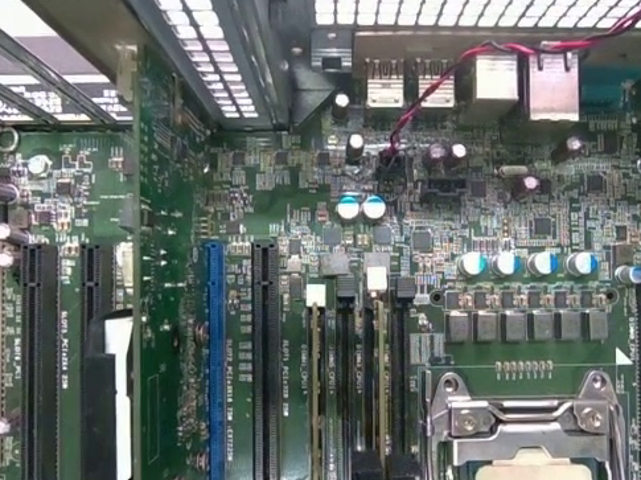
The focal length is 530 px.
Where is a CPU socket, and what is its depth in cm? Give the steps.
Position in the image: (530, 472)
Edge pixels: (426, 461), (627, 460)
Size in the image = sqrt((627 - 426)^2 + (461 - 460)^2) = 201 px
True size: about 7.4 cm
Distance from the camera = focal length * true size / size in the image = 530 * 7.4 / 201 = 19.5 cm
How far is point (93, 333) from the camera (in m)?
0.130
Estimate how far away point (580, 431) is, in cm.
19.2
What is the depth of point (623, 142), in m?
0.200
